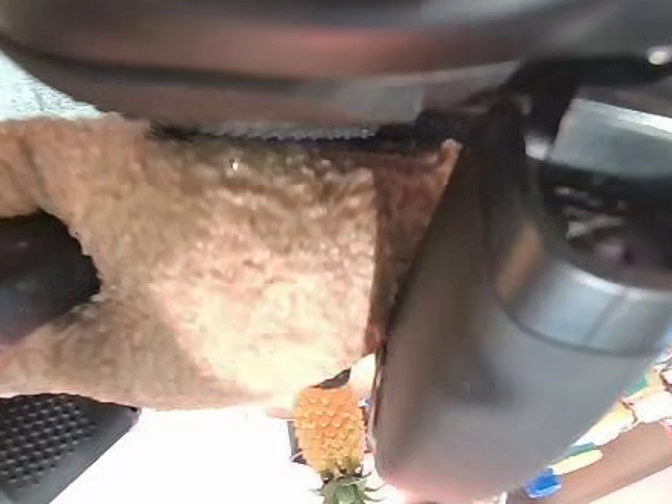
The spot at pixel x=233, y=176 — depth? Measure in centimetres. Approx. 8.1 centimetres.
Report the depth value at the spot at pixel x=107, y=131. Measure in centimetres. Approx. 9.0 centimetres.
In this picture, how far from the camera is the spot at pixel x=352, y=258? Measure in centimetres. Approx. 8.3 centimetres.
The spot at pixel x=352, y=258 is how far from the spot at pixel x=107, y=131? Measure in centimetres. Approx. 5.2 centimetres.
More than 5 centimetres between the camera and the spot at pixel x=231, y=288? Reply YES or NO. YES.
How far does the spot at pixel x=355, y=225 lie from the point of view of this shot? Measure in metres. Approx. 0.081 metres.
